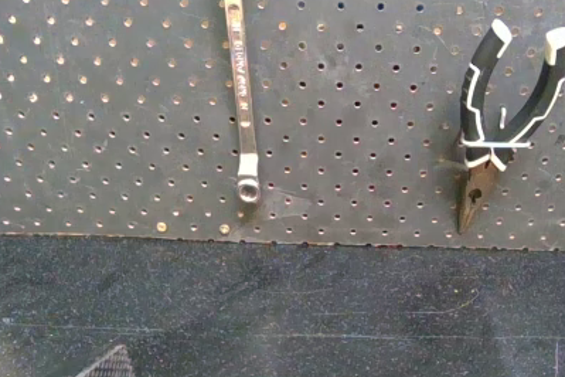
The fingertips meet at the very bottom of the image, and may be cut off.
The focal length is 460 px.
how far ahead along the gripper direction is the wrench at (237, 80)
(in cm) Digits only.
23.6
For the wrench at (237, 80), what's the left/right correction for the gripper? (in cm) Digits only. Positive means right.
-8.6
